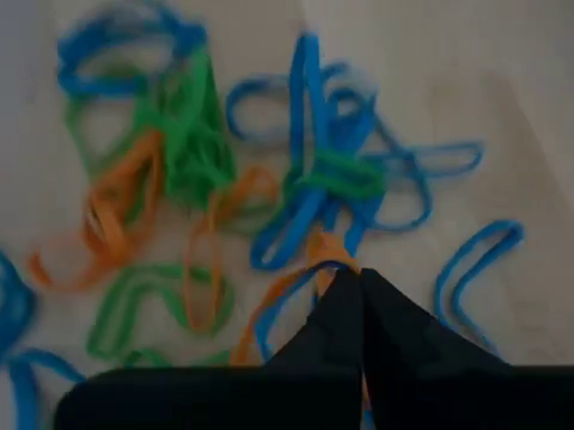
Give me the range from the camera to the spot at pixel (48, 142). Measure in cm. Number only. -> 19.6
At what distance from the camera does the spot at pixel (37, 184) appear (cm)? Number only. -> 18.9
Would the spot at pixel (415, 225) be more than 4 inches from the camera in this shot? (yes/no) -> Yes
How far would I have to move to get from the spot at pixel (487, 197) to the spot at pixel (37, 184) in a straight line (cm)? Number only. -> 20.5
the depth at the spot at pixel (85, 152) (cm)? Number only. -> 19.2
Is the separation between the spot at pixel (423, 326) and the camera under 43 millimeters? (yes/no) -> No
